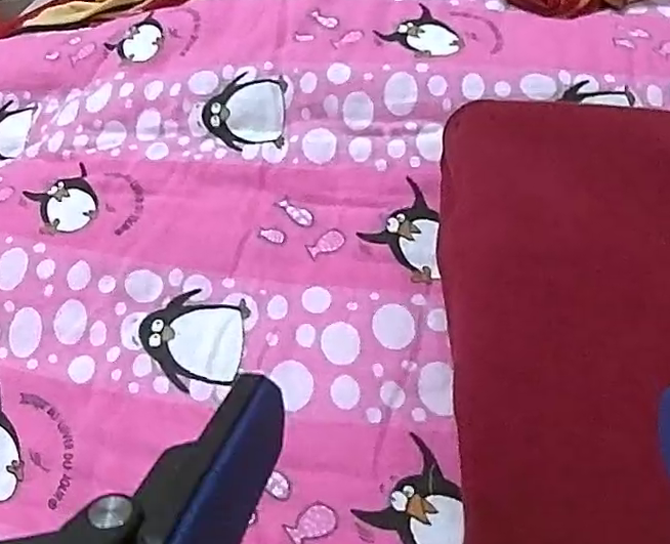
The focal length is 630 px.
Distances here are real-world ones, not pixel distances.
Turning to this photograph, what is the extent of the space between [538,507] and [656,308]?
0.256 ft

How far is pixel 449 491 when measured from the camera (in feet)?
0.720

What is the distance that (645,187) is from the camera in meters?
0.217

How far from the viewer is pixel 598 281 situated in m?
0.197

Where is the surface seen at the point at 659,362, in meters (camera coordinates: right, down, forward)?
(0.098, 0.030, 0.174)

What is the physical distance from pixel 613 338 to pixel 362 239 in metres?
0.148

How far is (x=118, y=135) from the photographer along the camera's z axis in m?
0.357

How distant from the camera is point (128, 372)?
265 mm

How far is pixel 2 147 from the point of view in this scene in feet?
1.283

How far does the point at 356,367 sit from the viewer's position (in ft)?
0.860

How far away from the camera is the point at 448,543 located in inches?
8.13

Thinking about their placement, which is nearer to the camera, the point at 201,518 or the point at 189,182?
the point at 201,518

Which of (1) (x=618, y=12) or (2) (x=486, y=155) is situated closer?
(2) (x=486, y=155)

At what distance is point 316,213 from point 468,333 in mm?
138

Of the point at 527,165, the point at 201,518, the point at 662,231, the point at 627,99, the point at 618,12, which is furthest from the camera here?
the point at 618,12

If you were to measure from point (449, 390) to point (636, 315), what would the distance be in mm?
88

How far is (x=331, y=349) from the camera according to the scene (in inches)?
10.60

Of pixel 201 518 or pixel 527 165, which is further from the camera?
pixel 527 165

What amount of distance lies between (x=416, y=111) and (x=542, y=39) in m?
0.091

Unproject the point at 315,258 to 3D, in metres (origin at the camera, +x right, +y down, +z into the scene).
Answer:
(-0.010, -0.006, 0.301)

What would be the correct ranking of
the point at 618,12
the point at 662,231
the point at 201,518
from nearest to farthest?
1. the point at 201,518
2. the point at 662,231
3. the point at 618,12

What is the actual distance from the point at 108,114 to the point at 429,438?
27.0 cm

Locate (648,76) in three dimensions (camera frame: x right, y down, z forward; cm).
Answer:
(17.0, -10.8, 30.2)
